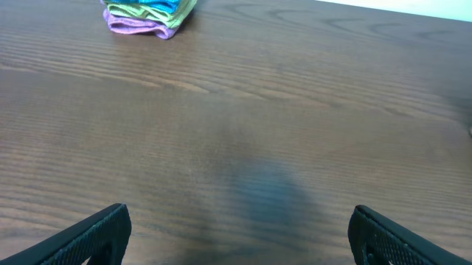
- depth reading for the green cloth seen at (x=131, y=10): 0.341 m.
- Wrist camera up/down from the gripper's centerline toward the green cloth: Up.
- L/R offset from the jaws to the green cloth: Left 0.153 m.
